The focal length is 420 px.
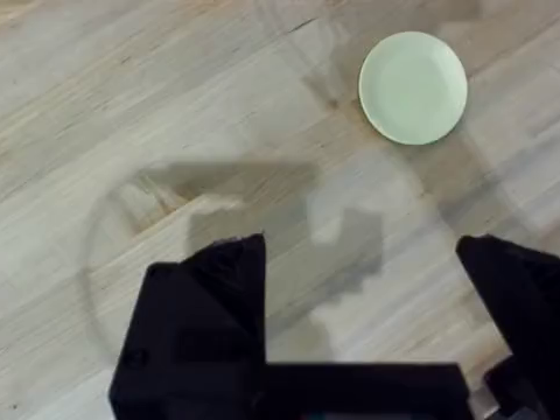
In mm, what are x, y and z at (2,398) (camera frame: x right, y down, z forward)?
(-256, 174, 383)

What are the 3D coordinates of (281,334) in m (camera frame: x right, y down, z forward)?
(0.002, 0.124, 0.423)

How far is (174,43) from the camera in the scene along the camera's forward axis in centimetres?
40.9

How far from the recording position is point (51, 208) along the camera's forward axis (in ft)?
1.282

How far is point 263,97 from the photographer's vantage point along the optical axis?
422 millimetres

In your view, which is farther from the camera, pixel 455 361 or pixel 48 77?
pixel 455 361

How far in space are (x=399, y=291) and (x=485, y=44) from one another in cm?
27.5

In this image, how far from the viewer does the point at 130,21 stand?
15.86 inches

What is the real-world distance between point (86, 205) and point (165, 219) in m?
0.073

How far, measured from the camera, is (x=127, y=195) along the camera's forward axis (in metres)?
0.401

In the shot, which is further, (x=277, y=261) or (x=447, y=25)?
(x=447, y=25)

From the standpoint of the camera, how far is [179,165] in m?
0.409

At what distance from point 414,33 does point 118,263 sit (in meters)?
0.375

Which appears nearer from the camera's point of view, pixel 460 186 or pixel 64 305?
pixel 64 305

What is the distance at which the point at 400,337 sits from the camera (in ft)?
1.450

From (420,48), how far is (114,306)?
39.7cm

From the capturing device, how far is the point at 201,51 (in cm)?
41.3

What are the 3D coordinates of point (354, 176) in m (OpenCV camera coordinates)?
(0.075, -0.034, 0.435)

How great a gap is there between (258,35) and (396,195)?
212 millimetres

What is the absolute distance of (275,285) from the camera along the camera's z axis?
42.3 cm

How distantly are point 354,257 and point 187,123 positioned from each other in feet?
0.700
